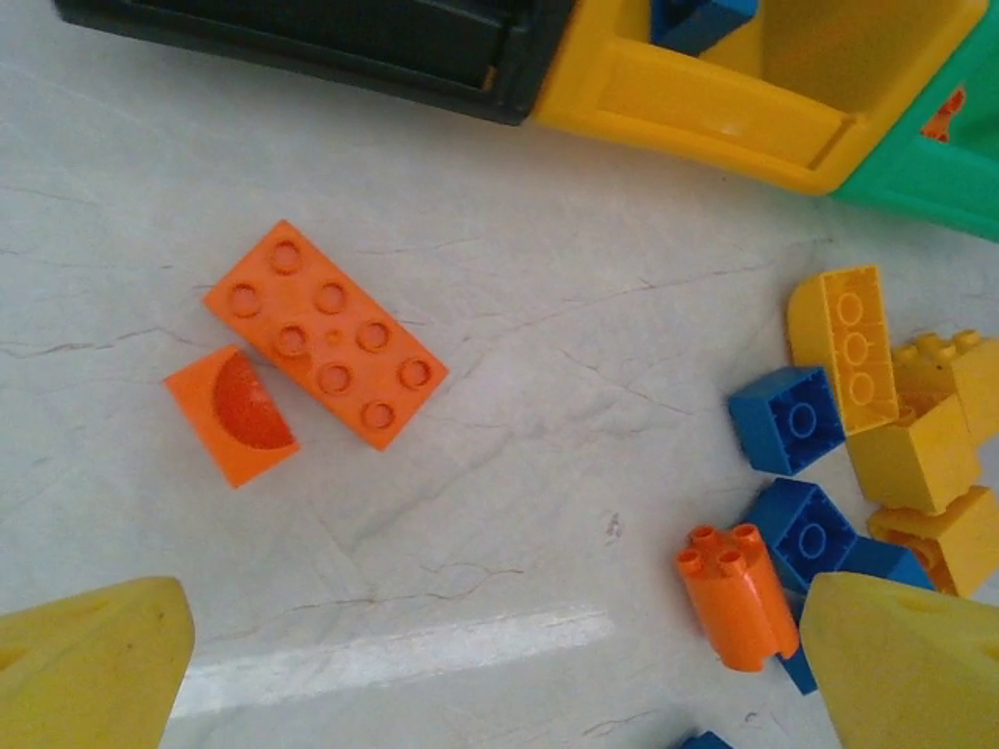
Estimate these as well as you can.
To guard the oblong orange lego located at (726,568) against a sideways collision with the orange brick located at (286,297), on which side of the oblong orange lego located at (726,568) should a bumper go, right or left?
left

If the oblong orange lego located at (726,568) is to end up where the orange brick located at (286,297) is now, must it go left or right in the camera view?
left

